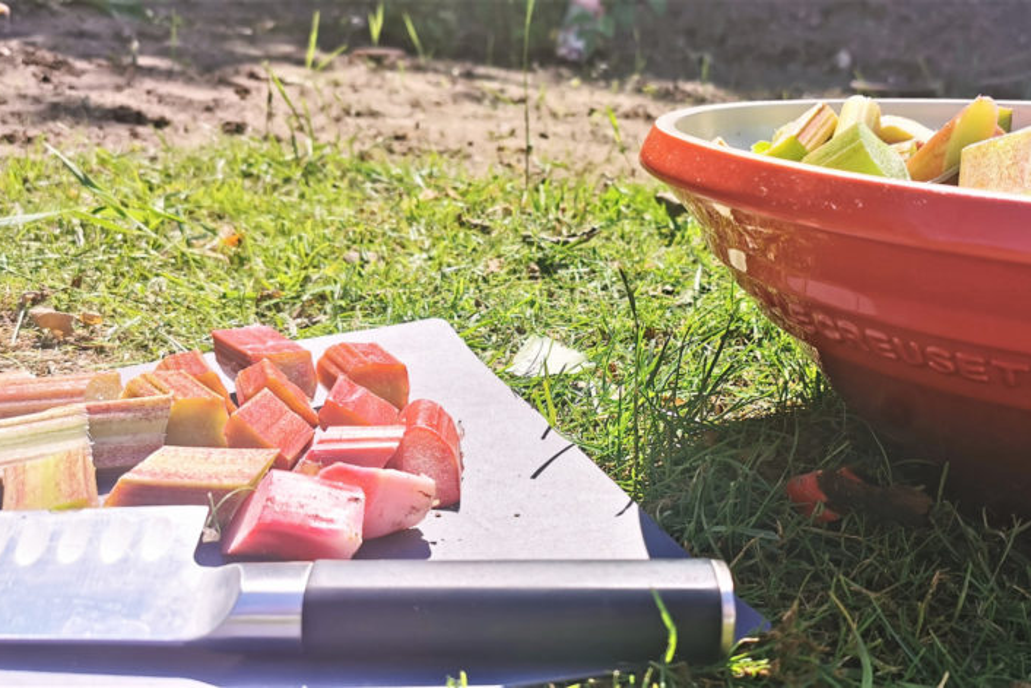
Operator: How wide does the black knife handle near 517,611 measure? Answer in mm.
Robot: 26 mm.
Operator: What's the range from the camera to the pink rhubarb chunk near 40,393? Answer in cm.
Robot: 49.4 cm.
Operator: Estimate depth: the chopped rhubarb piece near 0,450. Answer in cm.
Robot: 46.3 cm.
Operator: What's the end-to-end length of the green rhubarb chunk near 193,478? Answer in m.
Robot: 0.051 m.
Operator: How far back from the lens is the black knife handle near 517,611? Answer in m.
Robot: 0.388 m.
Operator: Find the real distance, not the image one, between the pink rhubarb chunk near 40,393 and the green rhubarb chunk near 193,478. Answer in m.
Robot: 0.078 m.
